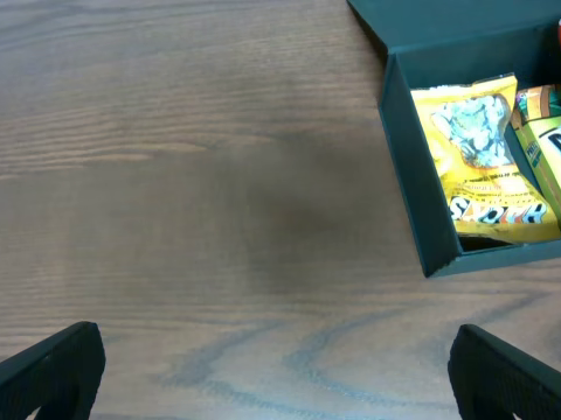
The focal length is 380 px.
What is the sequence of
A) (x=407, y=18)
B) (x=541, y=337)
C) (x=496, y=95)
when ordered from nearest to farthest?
(x=541, y=337), (x=496, y=95), (x=407, y=18)

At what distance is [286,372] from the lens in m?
0.319

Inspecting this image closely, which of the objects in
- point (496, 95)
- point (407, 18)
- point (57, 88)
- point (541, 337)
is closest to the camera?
point (541, 337)

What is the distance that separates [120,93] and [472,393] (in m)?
0.458

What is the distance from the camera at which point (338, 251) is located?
34.8cm

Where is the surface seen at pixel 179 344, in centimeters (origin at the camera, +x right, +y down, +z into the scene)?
(-9.0, 12.0, 33.5)

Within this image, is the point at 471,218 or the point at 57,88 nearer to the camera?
the point at 471,218

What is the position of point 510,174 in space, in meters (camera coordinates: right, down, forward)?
(0.188, -0.029, 0.313)

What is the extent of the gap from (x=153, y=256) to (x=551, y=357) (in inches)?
13.83

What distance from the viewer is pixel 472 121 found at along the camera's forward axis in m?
0.331

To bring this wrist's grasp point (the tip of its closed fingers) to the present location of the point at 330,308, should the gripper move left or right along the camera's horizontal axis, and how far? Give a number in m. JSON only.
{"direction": "right", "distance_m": 0.046}

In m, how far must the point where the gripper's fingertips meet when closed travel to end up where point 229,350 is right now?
0.254

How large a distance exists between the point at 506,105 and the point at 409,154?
9.6cm

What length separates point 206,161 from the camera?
0.395 meters

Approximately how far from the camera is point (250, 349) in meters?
0.328

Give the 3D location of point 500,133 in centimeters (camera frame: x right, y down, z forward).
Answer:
(18.8, -6.6, 32.6)

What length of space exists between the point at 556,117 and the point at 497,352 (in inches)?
12.90

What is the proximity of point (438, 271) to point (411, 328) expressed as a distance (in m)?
0.056

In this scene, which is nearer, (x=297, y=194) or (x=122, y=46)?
(x=297, y=194)

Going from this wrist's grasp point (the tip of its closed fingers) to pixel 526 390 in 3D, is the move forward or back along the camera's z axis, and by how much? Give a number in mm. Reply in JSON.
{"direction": "back", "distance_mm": 27}

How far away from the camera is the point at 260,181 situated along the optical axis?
380 millimetres

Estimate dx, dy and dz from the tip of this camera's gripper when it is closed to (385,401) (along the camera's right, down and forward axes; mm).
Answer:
(86, 120, 208)

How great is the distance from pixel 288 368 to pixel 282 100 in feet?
0.878

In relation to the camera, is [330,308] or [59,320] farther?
[59,320]

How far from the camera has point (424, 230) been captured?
0.325 metres

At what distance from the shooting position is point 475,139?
32.7 centimetres

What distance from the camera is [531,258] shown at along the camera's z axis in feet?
1.003
